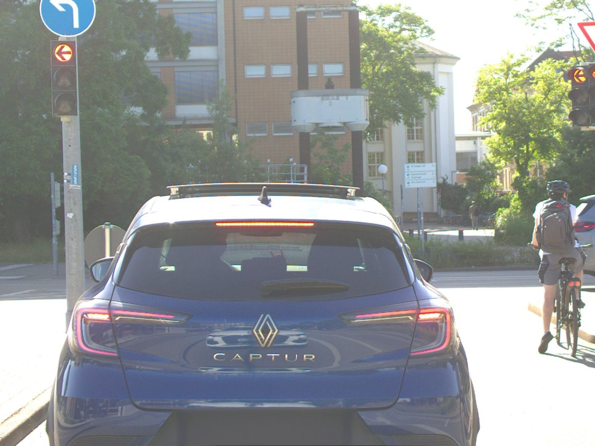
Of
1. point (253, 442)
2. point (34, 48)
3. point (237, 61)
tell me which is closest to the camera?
point (253, 442)

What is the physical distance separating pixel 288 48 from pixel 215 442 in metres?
75.5

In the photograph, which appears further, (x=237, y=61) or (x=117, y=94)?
(x=237, y=61)

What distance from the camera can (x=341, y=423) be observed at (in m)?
4.89

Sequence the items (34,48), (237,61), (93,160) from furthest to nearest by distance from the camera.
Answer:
1. (237,61)
2. (93,160)
3. (34,48)

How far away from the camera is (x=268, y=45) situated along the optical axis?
7943 centimetres

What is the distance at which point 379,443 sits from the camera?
4.87 meters

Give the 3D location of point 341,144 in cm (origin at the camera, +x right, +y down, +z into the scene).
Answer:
(230, -409, 6705)

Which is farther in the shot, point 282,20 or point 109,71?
point 282,20

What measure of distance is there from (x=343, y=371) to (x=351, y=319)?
203mm

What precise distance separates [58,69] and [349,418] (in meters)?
48.5

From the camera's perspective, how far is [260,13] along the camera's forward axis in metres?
79.4

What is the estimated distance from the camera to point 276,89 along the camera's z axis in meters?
79.5

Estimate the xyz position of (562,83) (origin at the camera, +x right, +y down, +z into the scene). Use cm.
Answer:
(1632, -854, 7843)

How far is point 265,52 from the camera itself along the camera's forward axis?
79.4 m

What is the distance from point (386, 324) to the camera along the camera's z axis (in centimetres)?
494

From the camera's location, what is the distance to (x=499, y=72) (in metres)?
78.4

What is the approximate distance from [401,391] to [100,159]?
170 feet

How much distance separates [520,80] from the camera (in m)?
78.8

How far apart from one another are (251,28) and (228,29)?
1450mm

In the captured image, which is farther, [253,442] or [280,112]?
[280,112]

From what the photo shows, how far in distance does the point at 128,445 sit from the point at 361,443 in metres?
0.89

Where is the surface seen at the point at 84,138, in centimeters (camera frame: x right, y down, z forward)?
(-875, -344, 5235)
